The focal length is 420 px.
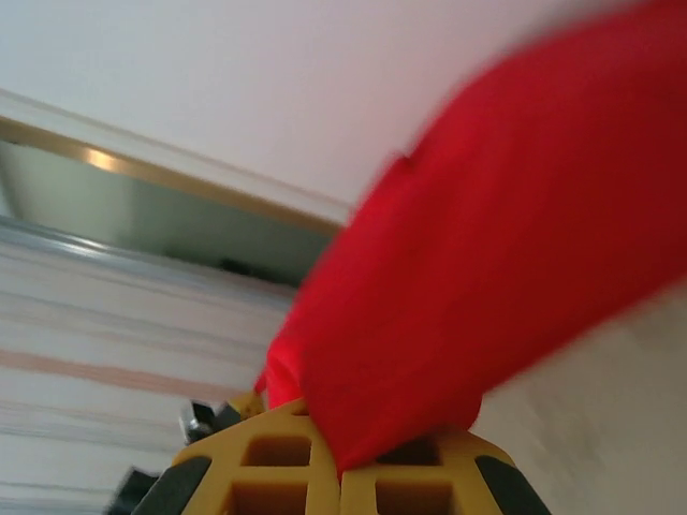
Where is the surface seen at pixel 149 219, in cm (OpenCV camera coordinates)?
(-156.2, -29.0, 343.9)

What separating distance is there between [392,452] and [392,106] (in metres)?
0.619

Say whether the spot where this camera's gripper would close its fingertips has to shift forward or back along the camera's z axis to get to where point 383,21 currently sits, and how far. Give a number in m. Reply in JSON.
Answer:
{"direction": "forward", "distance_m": 0.427}

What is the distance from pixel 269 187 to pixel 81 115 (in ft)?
1.096

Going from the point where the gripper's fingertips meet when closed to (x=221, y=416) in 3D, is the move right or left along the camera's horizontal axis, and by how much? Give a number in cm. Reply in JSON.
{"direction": "left", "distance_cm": 16.2}

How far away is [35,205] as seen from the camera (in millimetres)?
3307

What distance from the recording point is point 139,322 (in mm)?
884

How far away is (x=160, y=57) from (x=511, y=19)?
46.6cm

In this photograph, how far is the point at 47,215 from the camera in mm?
3414

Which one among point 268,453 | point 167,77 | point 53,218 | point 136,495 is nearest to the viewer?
point 268,453

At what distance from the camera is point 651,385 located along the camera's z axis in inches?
14.98

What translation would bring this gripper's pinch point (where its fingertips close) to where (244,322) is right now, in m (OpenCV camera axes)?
(-0.224, 0.122, 0.883)

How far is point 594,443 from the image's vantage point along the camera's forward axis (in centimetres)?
41.4

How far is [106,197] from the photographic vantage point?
126.47 inches

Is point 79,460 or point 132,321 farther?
point 132,321

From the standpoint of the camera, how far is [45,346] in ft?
2.619

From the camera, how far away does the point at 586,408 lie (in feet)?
1.414

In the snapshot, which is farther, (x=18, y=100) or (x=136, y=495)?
(x=18, y=100)

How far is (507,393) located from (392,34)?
47.9 cm

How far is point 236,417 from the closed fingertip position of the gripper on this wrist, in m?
0.517

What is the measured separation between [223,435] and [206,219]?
11.563 feet

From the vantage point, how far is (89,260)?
897 millimetres

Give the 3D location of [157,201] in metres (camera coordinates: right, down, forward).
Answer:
(-1.410, -0.412, 3.232)

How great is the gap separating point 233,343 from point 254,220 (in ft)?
8.365

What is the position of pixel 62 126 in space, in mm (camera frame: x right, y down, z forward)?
(-466, -216, 701)

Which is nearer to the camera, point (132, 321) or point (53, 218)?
point (132, 321)

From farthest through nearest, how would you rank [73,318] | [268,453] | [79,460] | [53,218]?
[53,218] > [73,318] > [79,460] > [268,453]
